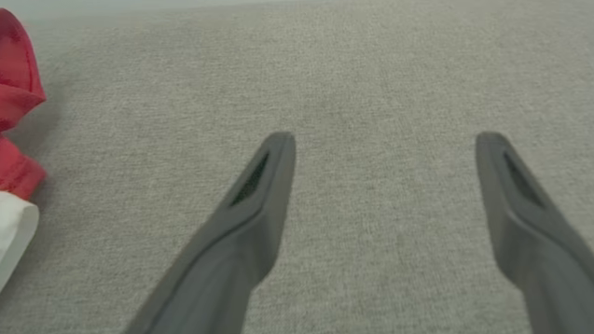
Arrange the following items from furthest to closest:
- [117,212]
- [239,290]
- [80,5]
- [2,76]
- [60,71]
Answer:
1. [80,5]
2. [60,71]
3. [2,76]
4. [117,212]
5. [239,290]

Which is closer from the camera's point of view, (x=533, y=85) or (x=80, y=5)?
(x=533, y=85)

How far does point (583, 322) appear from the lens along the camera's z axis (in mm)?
61

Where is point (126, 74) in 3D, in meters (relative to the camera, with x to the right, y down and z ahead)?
(-0.112, -0.062, 0.318)

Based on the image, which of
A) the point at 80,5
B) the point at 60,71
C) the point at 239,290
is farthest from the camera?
the point at 80,5

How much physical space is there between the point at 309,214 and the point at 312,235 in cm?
1.2

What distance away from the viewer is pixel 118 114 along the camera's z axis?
28.2 cm

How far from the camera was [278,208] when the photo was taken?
0.09 m

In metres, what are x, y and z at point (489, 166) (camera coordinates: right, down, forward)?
(0.040, 0.000, 0.090)

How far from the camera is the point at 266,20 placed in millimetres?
374

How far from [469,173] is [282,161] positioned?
14.9 centimetres

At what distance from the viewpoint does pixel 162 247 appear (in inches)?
8.21

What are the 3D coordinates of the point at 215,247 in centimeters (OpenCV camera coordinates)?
(-1.3, 1.3, 8.1)

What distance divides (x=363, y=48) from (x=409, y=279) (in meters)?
0.19

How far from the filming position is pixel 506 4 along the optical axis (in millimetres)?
369

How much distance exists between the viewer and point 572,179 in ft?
0.69

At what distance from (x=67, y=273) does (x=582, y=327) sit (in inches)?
7.74

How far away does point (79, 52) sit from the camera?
1.152 ft

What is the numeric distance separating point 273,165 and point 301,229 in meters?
0.11

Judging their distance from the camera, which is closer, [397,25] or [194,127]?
[194,127]

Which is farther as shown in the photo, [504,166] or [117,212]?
[117,212]

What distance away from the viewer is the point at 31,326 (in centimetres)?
19.1

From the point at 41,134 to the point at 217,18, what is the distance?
6.71 inches
